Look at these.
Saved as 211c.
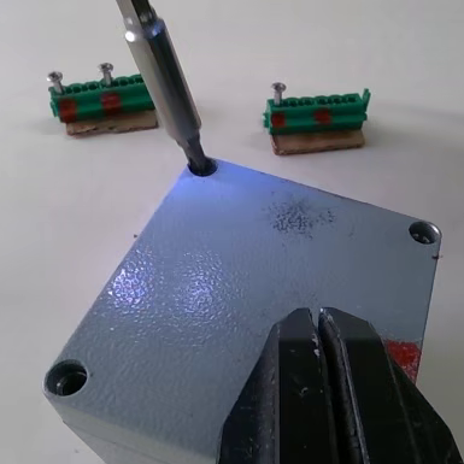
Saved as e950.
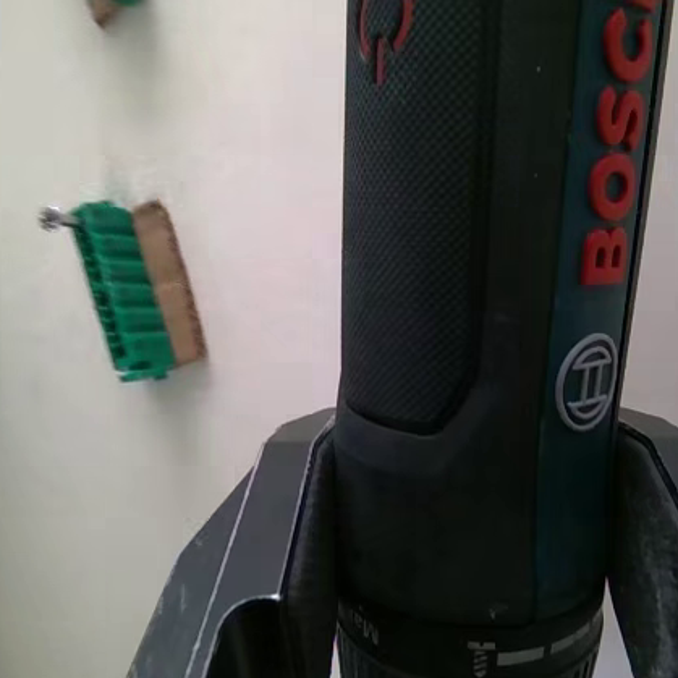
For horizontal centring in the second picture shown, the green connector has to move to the right.
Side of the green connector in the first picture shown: right.
